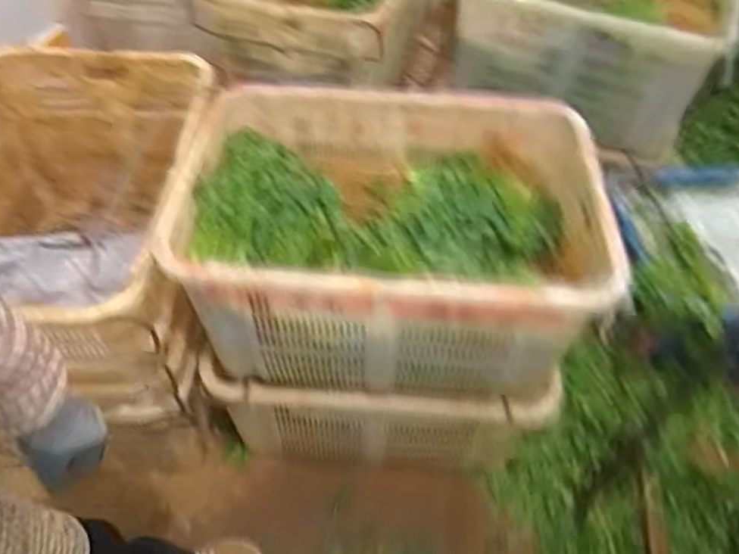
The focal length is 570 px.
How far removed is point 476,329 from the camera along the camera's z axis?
84.5 centimetres

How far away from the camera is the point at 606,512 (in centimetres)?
122.7

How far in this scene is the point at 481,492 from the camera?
1.32m

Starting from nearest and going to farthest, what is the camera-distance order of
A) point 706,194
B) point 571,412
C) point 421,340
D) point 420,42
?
1. point 421,340
2. point 571,412
3. point 706,194
4. point 420,42

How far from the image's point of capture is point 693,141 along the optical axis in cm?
232.8

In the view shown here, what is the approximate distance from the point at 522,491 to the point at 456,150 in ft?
2.56

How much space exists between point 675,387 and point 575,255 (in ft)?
1.82

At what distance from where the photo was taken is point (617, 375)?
1.38 metres

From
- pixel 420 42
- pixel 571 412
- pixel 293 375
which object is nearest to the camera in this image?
pixel 293 375

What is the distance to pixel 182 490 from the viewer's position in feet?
4.34

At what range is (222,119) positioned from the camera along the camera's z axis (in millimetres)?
1173

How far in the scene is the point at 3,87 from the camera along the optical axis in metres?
1.23

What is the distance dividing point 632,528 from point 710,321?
47.1 centimetres

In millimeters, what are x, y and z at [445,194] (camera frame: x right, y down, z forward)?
(142, -153, 1061)

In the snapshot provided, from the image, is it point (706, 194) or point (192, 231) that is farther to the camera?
point (706, 194)

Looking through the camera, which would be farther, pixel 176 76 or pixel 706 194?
pixel 706 194

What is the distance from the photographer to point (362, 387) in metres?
1.05

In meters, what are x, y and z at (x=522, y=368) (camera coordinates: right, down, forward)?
(0.270, 0.162, 1.010)

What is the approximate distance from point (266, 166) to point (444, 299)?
458 mm

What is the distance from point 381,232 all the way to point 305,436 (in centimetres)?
48.1

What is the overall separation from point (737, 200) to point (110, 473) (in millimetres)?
1765

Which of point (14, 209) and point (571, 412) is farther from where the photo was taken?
point (571, 412)

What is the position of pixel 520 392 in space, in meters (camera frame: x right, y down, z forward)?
(0.275, 0.211, 1.040)
